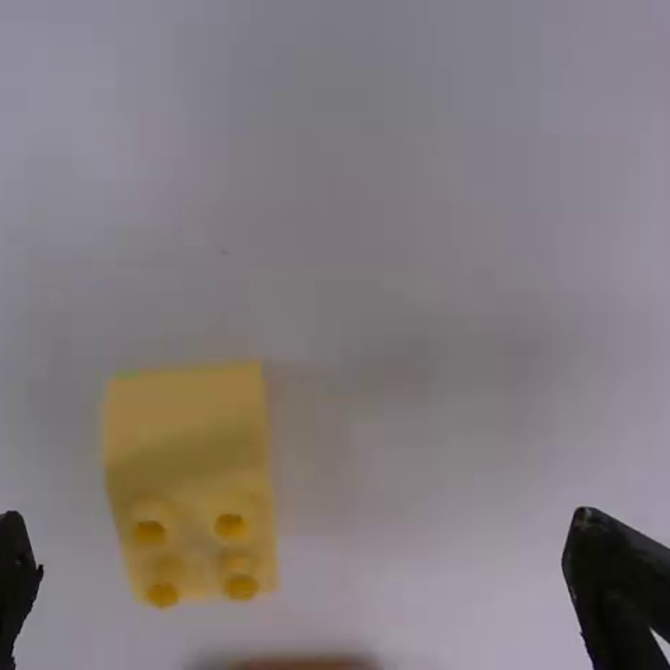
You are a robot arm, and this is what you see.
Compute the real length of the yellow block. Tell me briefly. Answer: About 48 millimeters, I think.
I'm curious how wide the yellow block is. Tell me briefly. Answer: roughly 30 millimeters
